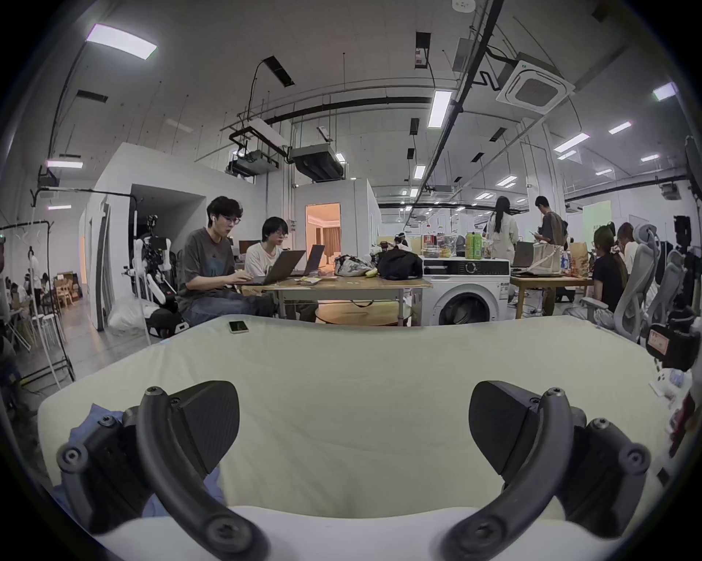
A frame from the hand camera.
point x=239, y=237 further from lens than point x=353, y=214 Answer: no
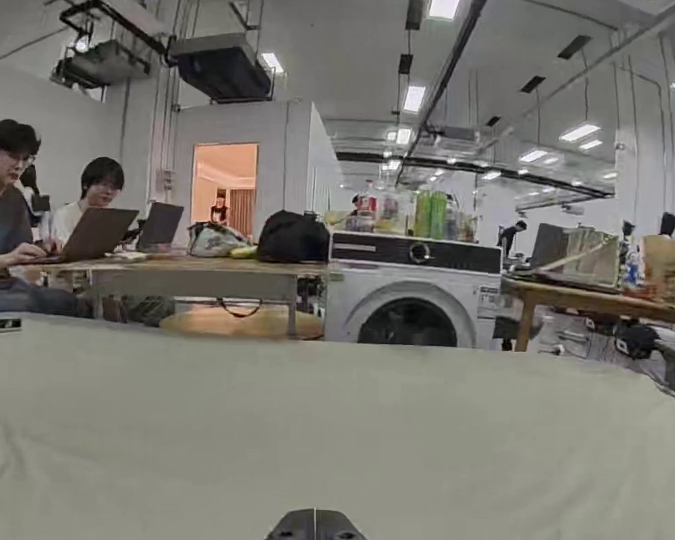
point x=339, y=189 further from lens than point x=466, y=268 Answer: yes
